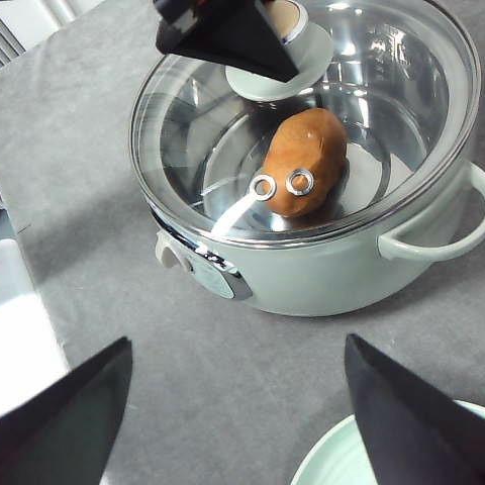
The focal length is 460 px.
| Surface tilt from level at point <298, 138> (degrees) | 0° |
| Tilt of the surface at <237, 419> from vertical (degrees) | 90° |
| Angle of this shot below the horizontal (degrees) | 57° |
